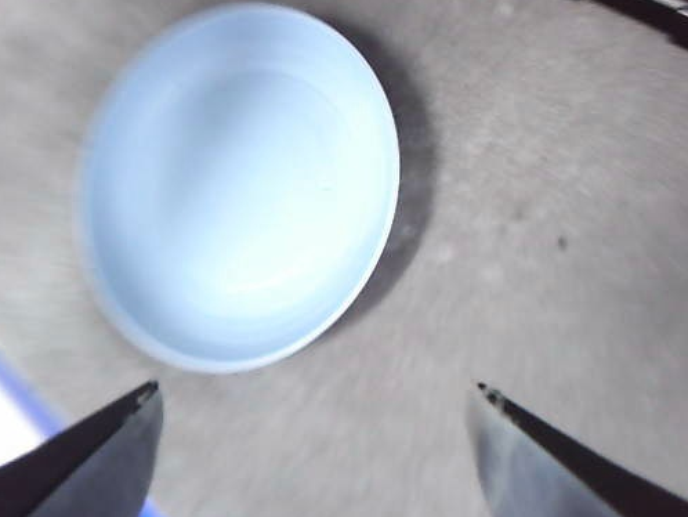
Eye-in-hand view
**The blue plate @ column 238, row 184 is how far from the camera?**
~14.2 inches

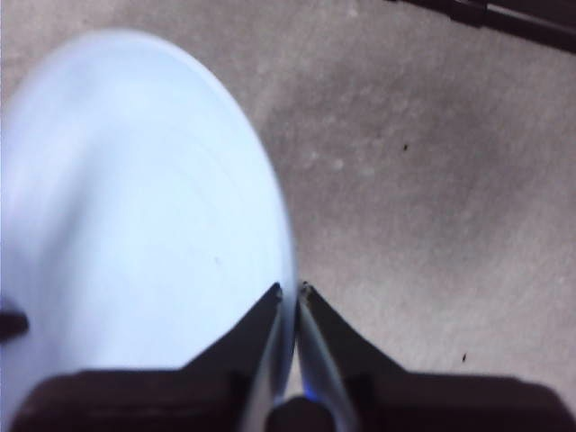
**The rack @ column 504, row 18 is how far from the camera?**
~11.5 inches

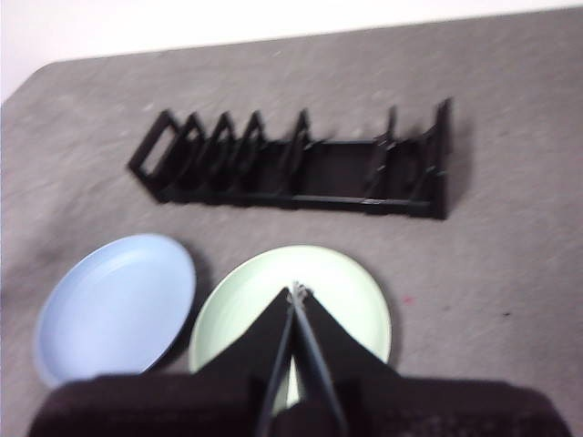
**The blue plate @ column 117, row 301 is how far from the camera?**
~20.0 inches

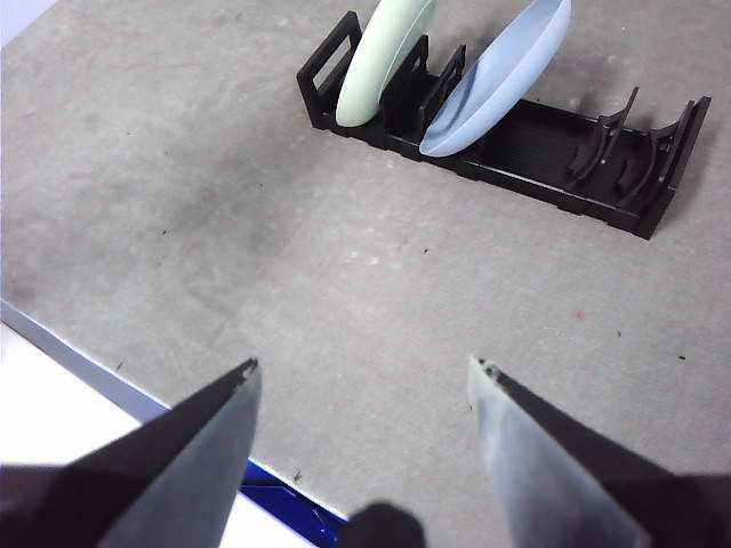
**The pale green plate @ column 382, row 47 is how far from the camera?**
~19.3 inches

